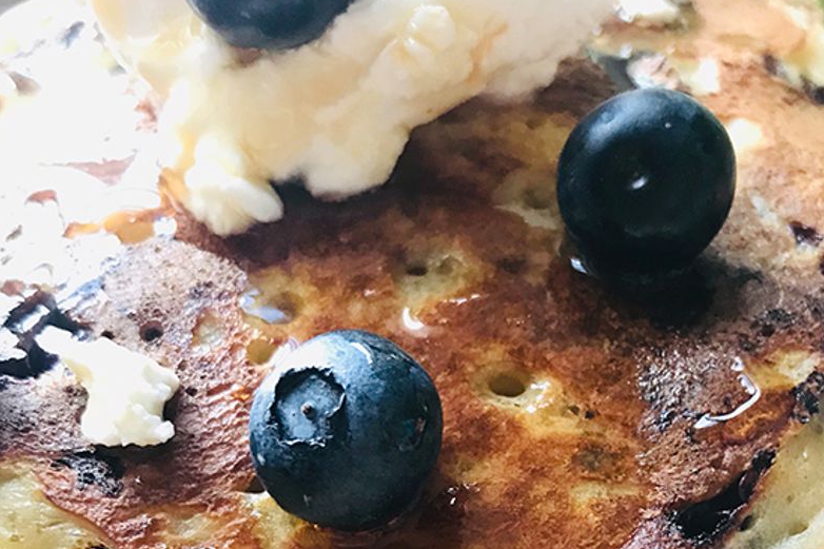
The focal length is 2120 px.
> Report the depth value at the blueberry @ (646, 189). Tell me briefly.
The range from the camera to the blueberry @ (646, 189) is 0.168 meters.
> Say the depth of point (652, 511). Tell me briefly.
Point (652, 511) lies at roughly 0.165 meters from the camera.
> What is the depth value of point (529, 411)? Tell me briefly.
The range from the camera to point (529, 411) is 0.169 meters.
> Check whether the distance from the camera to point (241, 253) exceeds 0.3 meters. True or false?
false
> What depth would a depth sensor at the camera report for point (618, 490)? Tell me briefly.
The z-distance from the camera to point (618, 490) is 0.166 meters.
